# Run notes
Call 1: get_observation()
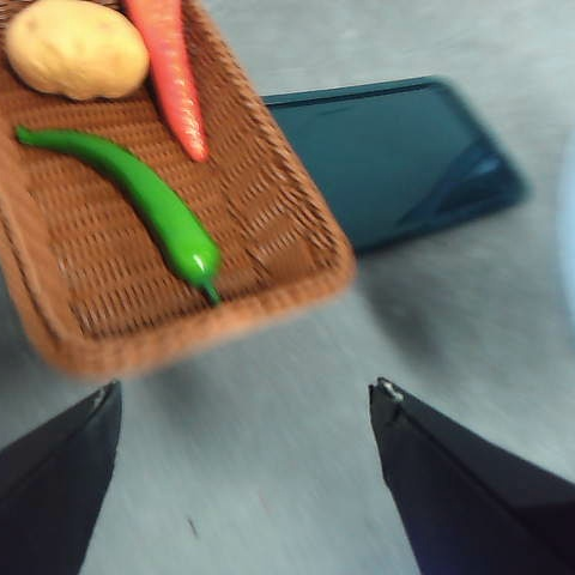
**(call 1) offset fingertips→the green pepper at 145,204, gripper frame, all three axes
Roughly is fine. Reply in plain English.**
0.07 m left, 0.00 m up and 0.24 m forward in the hand's frame.

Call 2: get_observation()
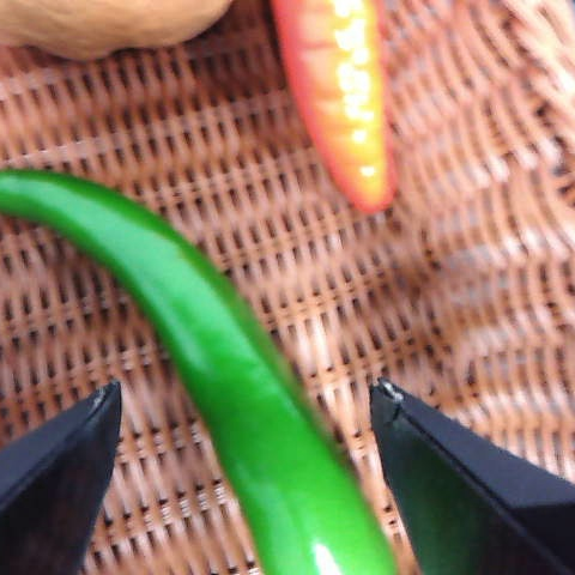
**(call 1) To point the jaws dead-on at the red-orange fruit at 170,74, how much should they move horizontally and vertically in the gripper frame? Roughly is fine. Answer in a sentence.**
You'd go 0.06 m left and 0.08 m up.

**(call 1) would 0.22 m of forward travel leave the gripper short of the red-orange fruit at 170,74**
yep

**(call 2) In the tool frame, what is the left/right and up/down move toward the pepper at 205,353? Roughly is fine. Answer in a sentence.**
Move the gripper 0.01 m left and 0.01 m up.

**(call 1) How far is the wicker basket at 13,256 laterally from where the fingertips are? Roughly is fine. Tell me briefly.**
About 0.12 m left.

